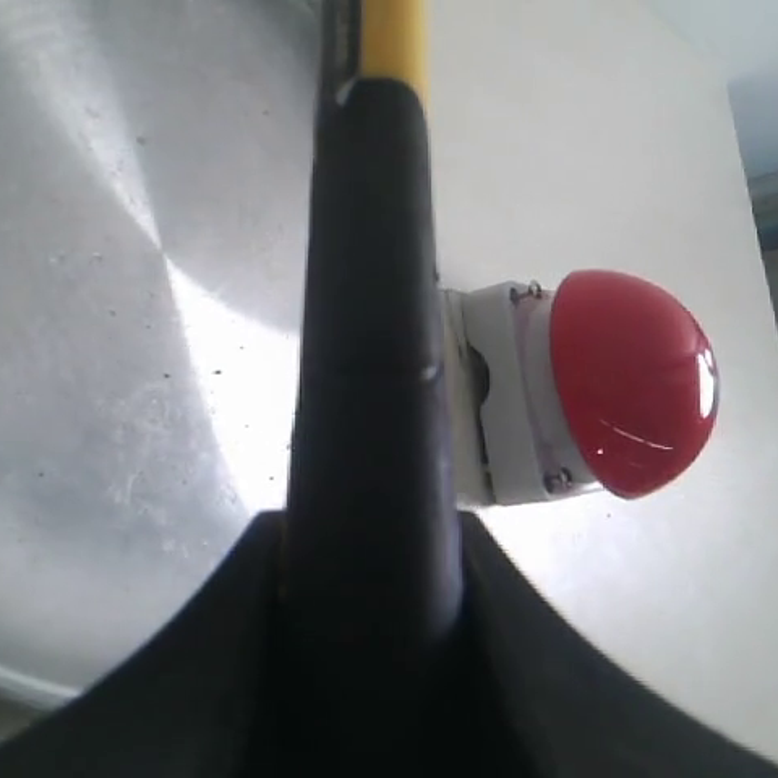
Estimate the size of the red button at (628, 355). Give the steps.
Real size ≈ 8.4 cm
Edge pixels: (601, 272), (670, 479)
Apparent size = √((670 - 601)² + (479 - 272)²) = 218 px
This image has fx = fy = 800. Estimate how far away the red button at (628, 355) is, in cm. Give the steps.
Depth = focal length × real size / apparent size = 800 × 8.4 / 218 = 30.8 cm
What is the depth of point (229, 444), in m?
0.20
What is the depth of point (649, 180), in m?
0.58
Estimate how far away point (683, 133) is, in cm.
69.1
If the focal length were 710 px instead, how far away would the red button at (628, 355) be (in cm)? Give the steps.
Depth = focal length × real size / apparent size = 710 × 8.4 / 218 = 27.4 cm
